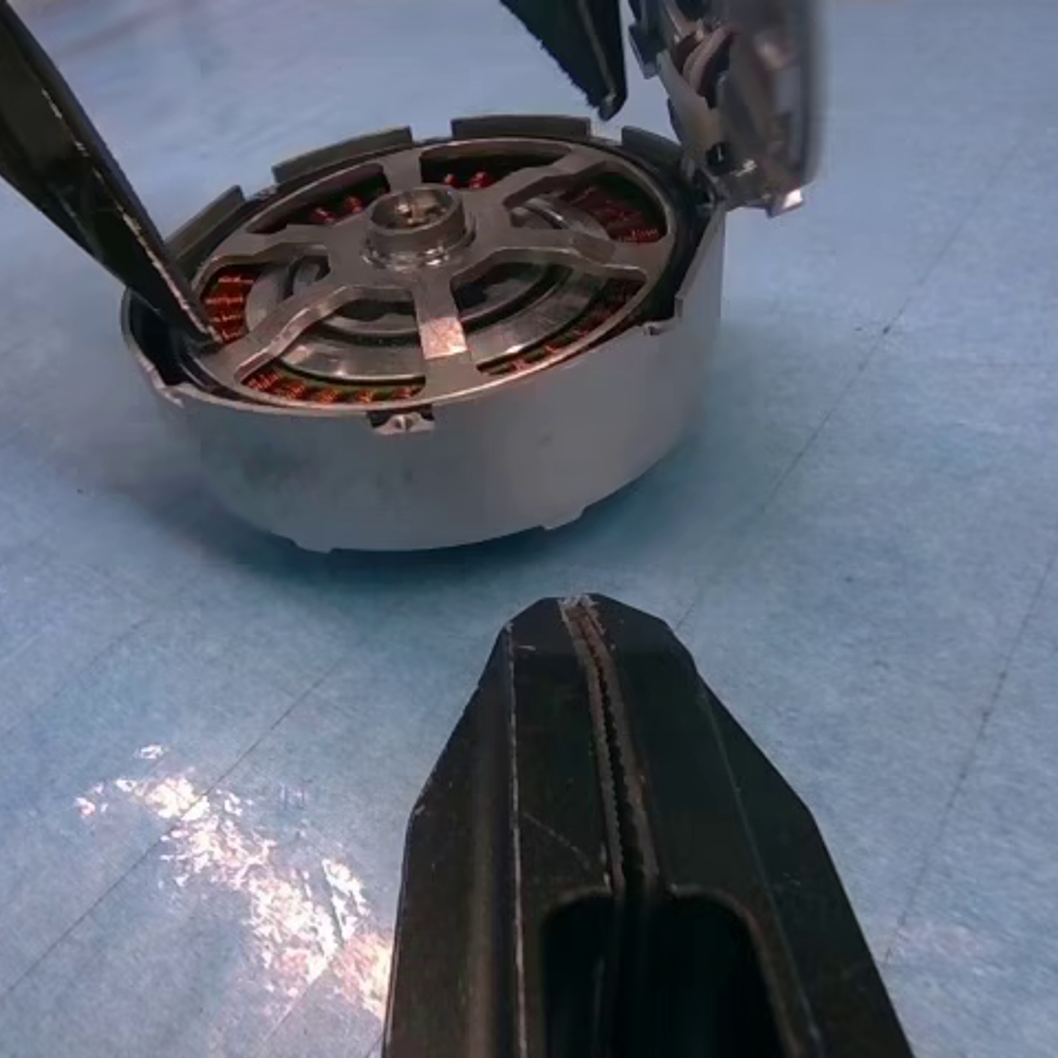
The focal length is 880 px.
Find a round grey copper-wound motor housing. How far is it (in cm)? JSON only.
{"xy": [466, 353], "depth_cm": 12.2}
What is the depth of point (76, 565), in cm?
14.6
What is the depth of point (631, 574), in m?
0.127
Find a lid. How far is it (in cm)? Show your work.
Position in the image: (1, 93)
Edge pixels: (16, 187), (95, 131)
Apparent span = √((95 - 16)² + (187 - 131)²) = 97 px
Real span ≈ 1.3 cm
Distance from the camera = focal length × real span / apparent span = 880 × 1.3 / 97 = 11.8 cm
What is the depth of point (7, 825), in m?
0.110
